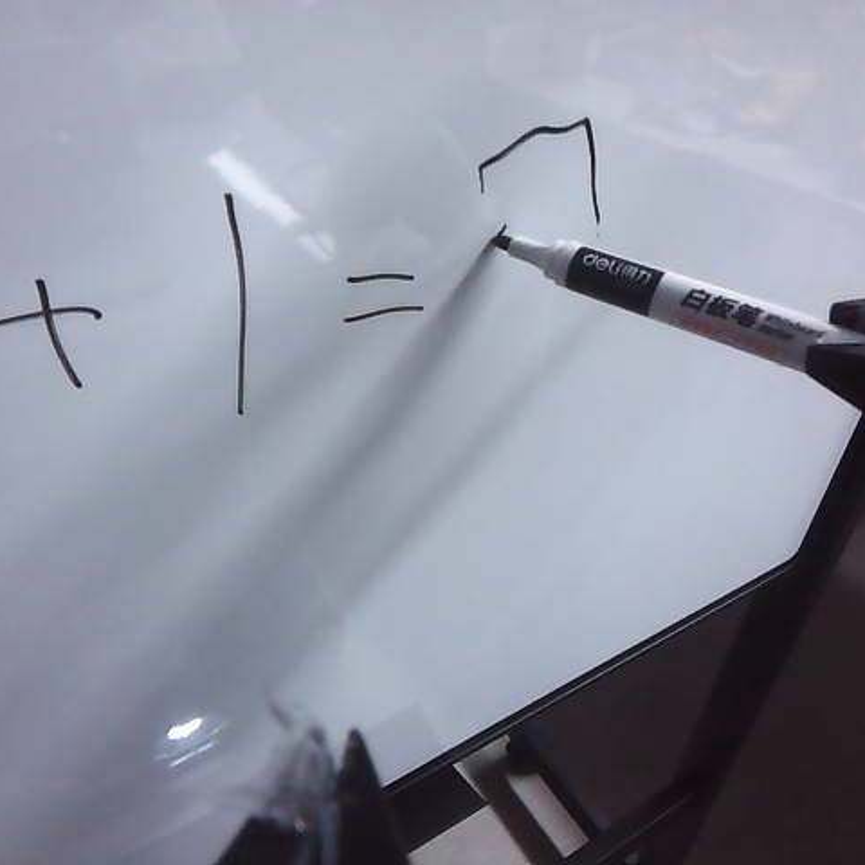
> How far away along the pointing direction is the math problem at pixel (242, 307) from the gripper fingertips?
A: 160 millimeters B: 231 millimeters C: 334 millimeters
A
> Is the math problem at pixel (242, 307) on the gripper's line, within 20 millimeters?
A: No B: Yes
A
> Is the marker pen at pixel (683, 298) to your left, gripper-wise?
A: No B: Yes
A
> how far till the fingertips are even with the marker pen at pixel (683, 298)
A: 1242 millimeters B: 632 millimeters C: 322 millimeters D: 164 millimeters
D
